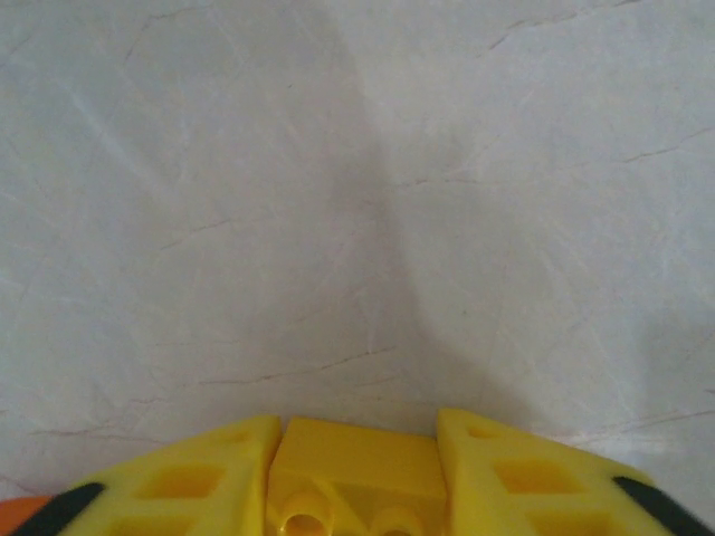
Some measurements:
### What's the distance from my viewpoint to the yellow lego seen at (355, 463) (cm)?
8.1

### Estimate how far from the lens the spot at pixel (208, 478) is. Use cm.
7.0

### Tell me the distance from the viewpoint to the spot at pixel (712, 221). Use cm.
8.1

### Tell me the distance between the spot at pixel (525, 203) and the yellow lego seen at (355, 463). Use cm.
5.9

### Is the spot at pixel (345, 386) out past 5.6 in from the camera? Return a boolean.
False

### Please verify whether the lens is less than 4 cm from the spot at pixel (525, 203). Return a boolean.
False

